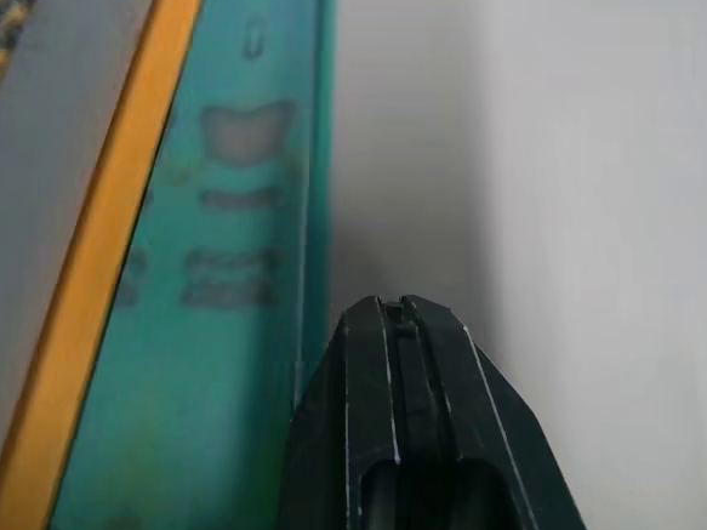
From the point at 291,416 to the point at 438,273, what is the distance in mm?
63

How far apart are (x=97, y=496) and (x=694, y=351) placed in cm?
13.4

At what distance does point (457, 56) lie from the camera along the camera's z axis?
0.156 m

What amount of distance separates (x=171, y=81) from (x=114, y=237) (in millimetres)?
39

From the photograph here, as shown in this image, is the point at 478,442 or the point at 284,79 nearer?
the point at 478,442

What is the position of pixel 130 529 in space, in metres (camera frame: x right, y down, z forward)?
(-0.039, 0.047, 0.081)

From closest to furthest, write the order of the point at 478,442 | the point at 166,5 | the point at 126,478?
the point at 478,442, the point at 126,478, the point at 166,5

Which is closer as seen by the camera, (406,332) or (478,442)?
(478,442)

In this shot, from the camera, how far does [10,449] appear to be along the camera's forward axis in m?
0.077

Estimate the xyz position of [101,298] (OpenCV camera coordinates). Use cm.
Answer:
(-4.9, 0.7, 8.9)

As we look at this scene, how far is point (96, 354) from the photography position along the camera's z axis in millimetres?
86

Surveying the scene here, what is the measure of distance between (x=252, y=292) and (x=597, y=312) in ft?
0.289

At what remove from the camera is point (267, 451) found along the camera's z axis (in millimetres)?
81

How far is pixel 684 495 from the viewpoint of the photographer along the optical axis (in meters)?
0.105

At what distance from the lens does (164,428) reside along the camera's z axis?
0.269 ft

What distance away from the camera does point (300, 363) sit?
0.085 m

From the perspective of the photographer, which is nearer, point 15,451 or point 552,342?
point 15,451

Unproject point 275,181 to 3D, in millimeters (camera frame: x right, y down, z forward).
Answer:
(-17, -18, 102)

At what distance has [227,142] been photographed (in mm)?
104

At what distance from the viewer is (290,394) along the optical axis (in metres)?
0.081

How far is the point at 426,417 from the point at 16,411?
2.77 inches

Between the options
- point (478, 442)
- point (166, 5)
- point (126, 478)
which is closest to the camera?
point (478, 442)

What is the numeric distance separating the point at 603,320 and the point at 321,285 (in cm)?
7.4
